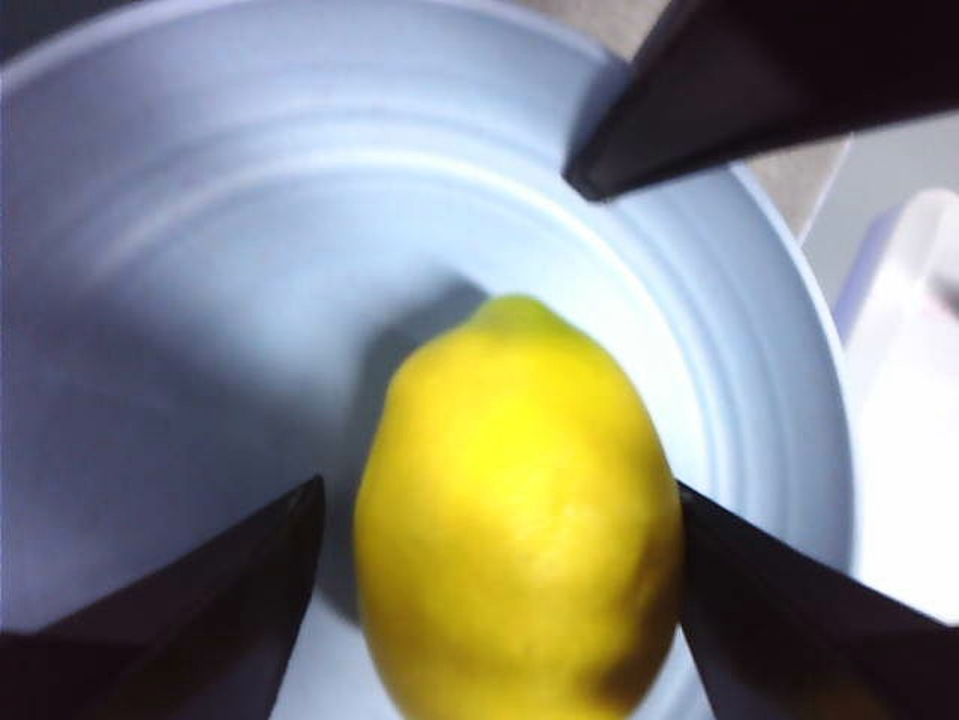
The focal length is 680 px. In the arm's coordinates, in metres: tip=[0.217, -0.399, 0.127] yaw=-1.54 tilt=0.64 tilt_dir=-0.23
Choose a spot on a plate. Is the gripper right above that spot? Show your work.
Plate: at (261, 195)
Where the gripper would land: (490, 498)
Gap right in the picture: about -0.049 m
Gap up in the picture: about 0.067 m
Picture right, in the arm's axes = (cos(yaw), sin(yaw)) = (cos(-1.54), sin(-1.54)) = (0.031, -1.000)
Picture up, in the arm's axes = (-sin(yaw), cos(yaw)) = (1.000, 0.031)
Move = gap right * picture right + gap up * picture up = -0.049 * (0.031, -1.000) + 0.067 * (1.000, 0.031) = (0.065, 0.051) m
Target = tip + move = (0.217, -0.399) + (0.065, 0.051) = (0.282, -0.348) m
Distance to move = sqrt(0.065^2 + 0.051^2) = 0.083 m
Lined up (within 0.02 m)? 0.083 >= 0.02, so no
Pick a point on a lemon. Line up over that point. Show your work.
Lemon: at (517, 528)
Where the gripper would land: (490, 498)
Gap right in the picture: about -0.004 m
Gap up in the picture: about -0.006 m
Picture right, in the arm's axes = (cos(yaw), sin(yaw)) = (cos(-1.54), sin(-1.54)) = (0.031, -1.000)
Picture up, in the arm's axes = (-sin(yaw), cos(yaw)) = (1.000, 0.031)
Move = gap right * picture right + gap up * picture up = -0.004 * (0.031, -1.000) + (-0.006) * (1.000, 0.031) = (-0.006, 0.004) m
Target = tip + move = (0.217, -0.399) + (-0.006, 0.004) = (0.211, -0.395) m
Distance to move = sqrt((-0.006)^2 + 0.004^2) = 0.007 m
Lined up before the move (within 0.02 m)? 0.007 < 0.02, so yes
